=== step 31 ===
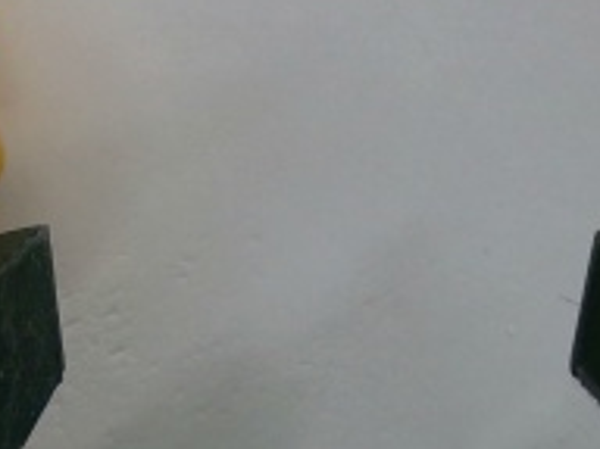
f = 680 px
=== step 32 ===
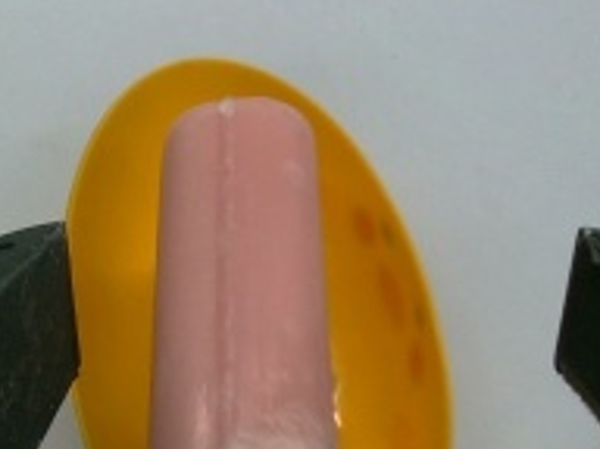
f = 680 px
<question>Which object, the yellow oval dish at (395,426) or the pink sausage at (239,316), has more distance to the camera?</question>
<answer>the yellow oval dish</answer>
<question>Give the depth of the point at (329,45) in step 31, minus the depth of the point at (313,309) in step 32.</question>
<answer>7.8 centimeters</answer>
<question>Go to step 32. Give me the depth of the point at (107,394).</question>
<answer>13.2 centimeters</answer>
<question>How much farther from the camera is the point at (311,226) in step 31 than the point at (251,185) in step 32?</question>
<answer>3.8 centimeters</answer>
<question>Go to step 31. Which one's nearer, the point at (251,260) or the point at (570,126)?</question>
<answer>the point at (251,260)</answer>
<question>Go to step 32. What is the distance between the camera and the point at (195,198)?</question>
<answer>12.6 centimeters</answer>
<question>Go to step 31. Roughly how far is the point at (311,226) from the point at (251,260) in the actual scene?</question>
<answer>1.7 centimeters</answer>
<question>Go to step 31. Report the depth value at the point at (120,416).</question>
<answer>13.5 centimeters</answer>
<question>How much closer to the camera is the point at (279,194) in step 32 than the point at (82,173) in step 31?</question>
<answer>3.8 centimeters</answer>
